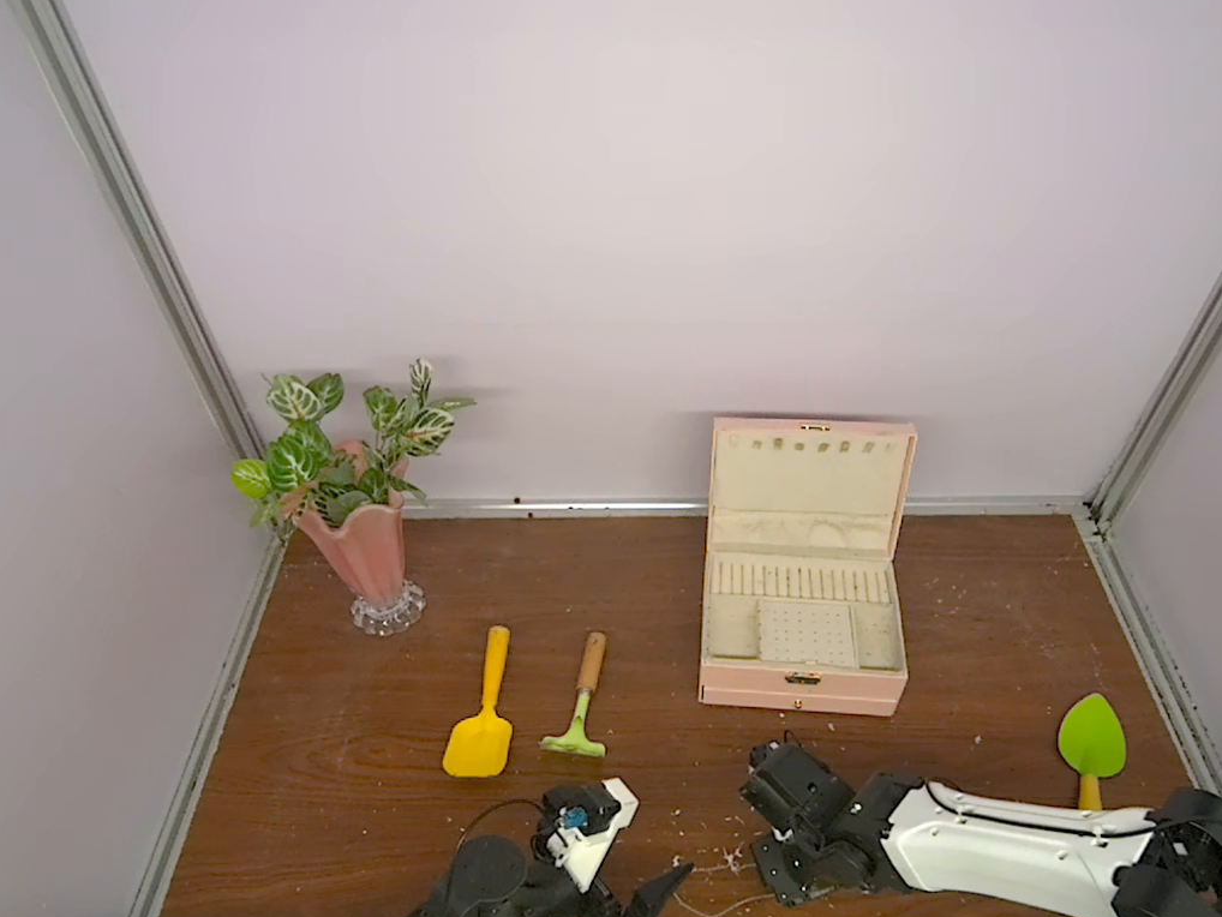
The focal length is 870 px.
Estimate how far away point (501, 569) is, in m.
1.18
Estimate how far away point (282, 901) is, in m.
0.90
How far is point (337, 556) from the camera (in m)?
0.99
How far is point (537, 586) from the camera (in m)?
1.17
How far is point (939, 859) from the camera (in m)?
0.59
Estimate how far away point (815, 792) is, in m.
0.71
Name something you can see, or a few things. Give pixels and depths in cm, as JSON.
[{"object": "pink jewelry box", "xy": [806, 600], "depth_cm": 104.9}, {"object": "plant in pink vase", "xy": [352, 497], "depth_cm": 96.6}]
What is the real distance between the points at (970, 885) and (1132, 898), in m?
0.14
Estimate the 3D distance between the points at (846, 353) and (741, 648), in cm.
39.1
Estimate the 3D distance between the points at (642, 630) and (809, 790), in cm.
42.8
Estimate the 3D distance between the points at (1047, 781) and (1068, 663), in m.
0.18
